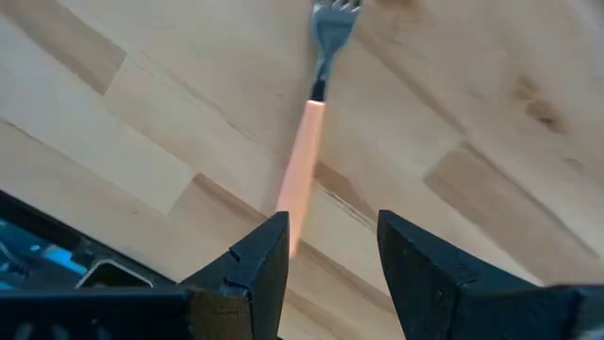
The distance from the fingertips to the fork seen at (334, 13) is 118 mm.
